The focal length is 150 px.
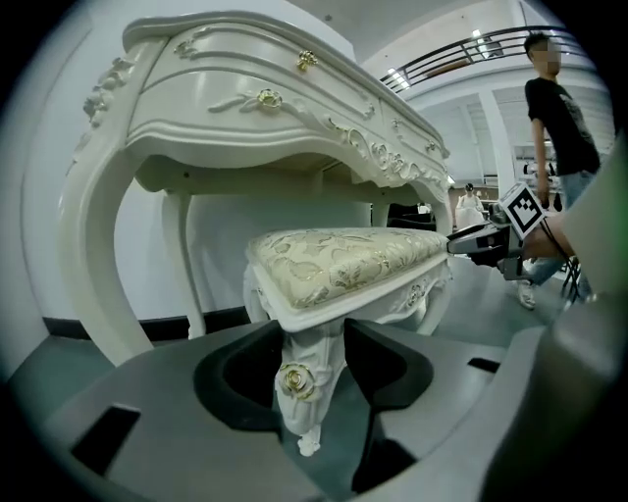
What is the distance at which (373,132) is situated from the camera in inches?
9.08

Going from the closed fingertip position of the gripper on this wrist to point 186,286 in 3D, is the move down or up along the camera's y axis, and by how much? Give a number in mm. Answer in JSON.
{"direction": "down", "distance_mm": 68}

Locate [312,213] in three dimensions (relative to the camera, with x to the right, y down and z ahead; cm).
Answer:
(-0.7, -16.3, 66.6)

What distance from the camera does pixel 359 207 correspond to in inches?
31.70

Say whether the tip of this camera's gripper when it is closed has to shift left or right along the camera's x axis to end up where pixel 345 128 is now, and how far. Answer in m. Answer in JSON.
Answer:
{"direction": "right", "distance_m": 0.040}

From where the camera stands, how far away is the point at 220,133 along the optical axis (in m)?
0.106

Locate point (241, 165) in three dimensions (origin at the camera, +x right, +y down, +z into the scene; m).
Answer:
(-0.085, -0.099, 0.151)

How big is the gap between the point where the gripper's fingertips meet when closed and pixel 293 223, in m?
0.555

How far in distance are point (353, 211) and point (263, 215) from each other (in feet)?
1.578

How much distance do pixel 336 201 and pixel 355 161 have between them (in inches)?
19.85

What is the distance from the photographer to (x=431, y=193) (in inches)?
14.28

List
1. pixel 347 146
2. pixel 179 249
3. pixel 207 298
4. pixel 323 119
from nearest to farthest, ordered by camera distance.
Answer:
1. pixel 323 119
2. pixel 347 146
3. pixel 179 249
4. pixel 207 298

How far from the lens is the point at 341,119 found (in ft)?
0.606

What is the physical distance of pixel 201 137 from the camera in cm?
9.8

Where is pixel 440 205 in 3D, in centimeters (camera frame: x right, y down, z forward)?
(50.3, -17.4, 47.6)

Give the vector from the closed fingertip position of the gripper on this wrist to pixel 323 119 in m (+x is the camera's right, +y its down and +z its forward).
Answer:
(0.005, -0.229, 0.053)

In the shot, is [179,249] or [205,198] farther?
[205,198]

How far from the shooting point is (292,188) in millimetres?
482

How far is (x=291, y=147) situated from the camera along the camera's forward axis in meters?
0.162

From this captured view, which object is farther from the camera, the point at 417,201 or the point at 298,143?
the point at 417,201

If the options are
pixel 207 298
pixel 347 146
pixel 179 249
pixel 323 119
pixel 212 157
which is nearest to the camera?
pixel 212 157

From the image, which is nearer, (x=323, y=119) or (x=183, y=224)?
(x=323, y=119)

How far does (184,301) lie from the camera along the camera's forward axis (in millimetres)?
384

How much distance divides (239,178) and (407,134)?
487 mm

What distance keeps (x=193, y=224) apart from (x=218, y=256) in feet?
0.481

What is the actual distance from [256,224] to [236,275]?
0.217 m
